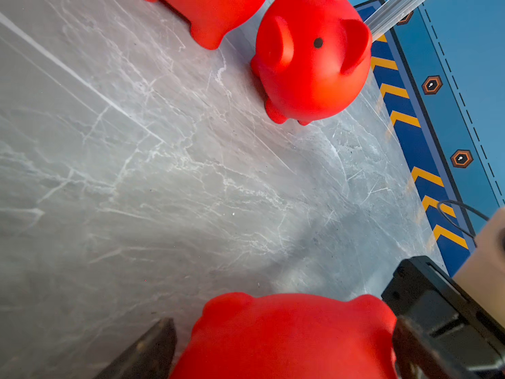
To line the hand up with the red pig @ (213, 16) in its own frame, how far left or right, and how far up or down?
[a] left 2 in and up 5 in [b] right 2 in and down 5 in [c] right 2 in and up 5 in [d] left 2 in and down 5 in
[a] left 2 in and up 5 in
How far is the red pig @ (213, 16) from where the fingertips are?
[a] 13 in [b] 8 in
[b] 8 in
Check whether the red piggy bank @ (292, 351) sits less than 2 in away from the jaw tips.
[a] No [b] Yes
[b] Yes
